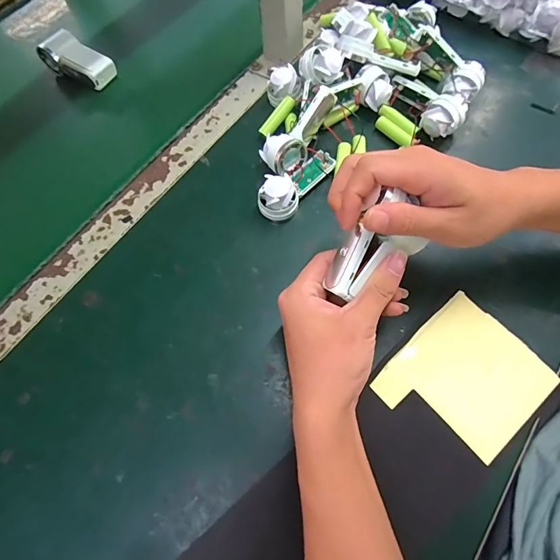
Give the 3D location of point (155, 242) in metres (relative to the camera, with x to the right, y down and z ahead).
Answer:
(-0.124, -0.038, 0.380)

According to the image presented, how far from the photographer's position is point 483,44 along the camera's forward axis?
1.570ft

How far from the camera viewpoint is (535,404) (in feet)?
1.003

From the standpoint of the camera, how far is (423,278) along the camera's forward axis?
1.152 feet

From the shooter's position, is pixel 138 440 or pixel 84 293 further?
pixel 84 293

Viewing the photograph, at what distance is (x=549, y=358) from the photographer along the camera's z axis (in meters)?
0.319

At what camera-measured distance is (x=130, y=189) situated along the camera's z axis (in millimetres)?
412

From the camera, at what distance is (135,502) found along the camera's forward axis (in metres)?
0.289

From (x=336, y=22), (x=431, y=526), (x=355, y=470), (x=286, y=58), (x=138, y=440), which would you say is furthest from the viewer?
(x=286, y=58)

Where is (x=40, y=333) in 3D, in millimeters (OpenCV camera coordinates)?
(-219, 48, 346)

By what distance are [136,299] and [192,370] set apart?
88 mm

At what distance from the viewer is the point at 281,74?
1.351 feet

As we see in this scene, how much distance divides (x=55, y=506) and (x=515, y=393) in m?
0.378

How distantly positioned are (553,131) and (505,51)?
5.15 inches

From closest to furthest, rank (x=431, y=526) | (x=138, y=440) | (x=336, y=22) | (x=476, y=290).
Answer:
(x=431, y=526) < (x=138, y=440) < (x=476, y=290) < (x=336, y=22)

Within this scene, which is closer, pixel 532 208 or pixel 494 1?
pixel 532 208

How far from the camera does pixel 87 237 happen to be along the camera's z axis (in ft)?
1.277

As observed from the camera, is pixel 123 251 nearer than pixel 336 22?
Yes

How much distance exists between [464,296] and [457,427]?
0.115m

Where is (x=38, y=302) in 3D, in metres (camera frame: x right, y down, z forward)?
(-0.230, 0.022, 0.361)

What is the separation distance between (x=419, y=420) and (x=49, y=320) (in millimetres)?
336

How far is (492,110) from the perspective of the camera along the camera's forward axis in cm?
43.2
